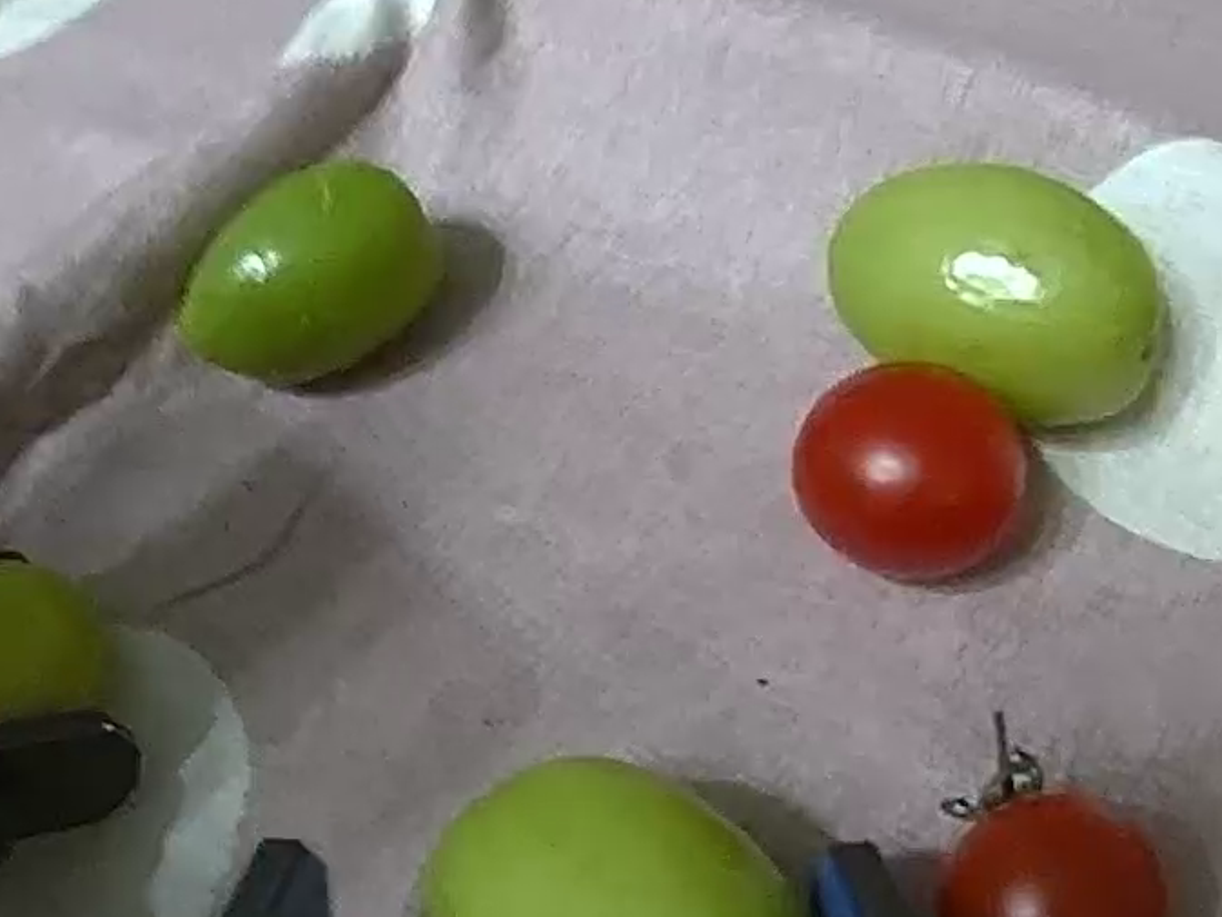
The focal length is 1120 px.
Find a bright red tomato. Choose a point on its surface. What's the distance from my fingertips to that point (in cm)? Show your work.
Where the fingertips would meet: pixel (591, 894), depth ≈ 12.9 cm
Bright red tomato: pixel (912, 462), depth ≈ 13.6 cm
Ahead = object depth - fingertip depth = 13.6 - 12.9 = 0.7 cm
Right of the fingertips ≈ 4.0 cm
Down from the fingertips ≈ -5.2 cm
Straight-line distance = sqrt(ahead^2 + right^2 + down^2) = sqrt(0.7^2 + 4.0^2 + (-5.2)^2) = 6.6 cm
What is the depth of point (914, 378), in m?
0.140
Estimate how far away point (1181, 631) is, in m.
0.137
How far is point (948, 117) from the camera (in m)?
0.163
